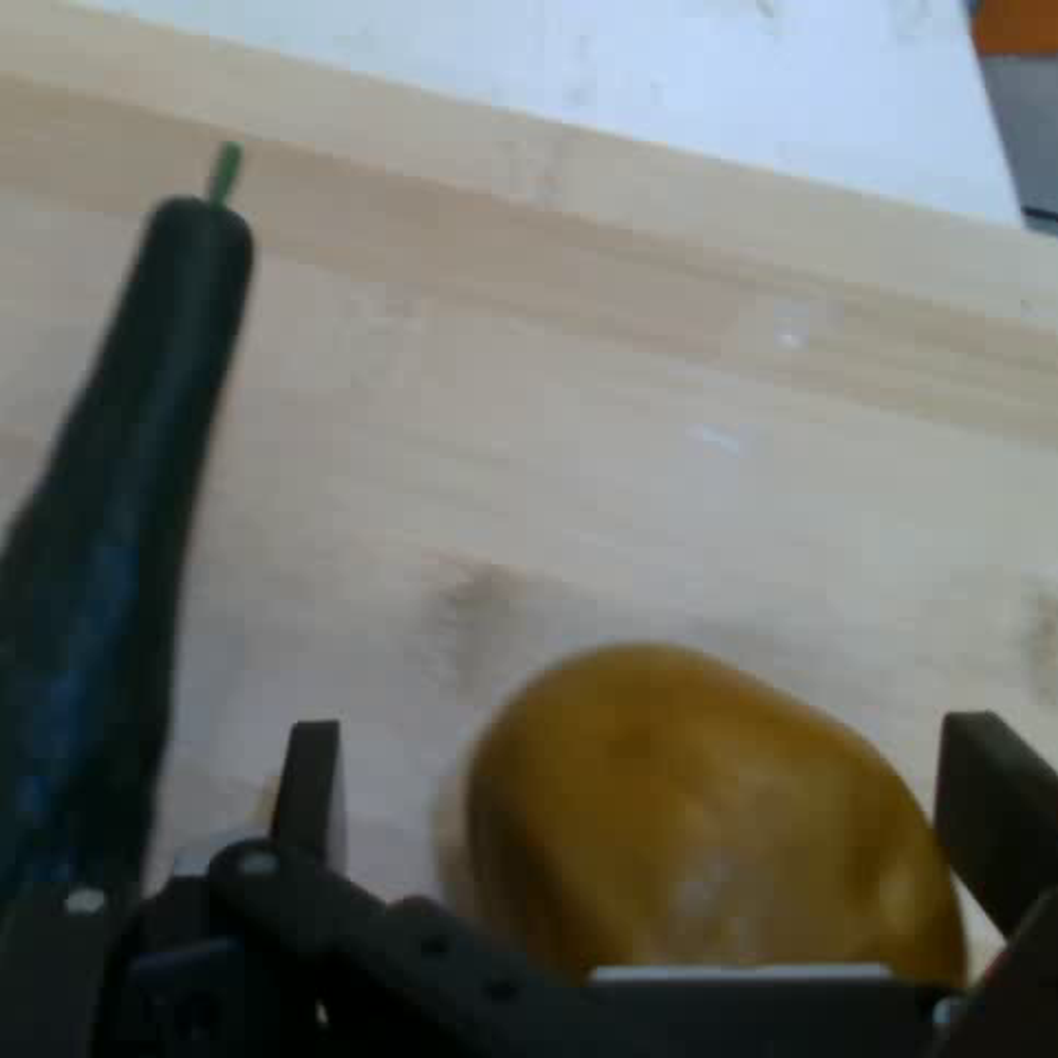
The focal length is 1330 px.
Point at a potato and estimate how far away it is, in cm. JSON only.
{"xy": [666, 810], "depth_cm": 17.2}
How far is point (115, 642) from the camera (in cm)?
19.3
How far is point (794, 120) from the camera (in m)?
0.29
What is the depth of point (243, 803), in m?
0.22
